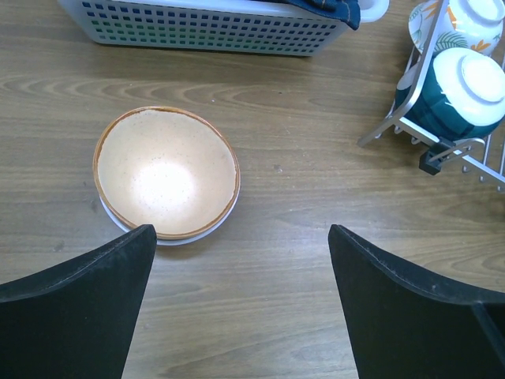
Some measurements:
If the photo were flipped horizontally, which side would the speckled cream ceramic bowl at pixel (167,173) be on, right or left? Answer in JSON.
Answer:
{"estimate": "right"}
Sorting the image centre and the rack at pixel (443,151) by x ascending, which comes first, the centre or the object? Answer in JSON.
Answer:
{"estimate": "the centre"}
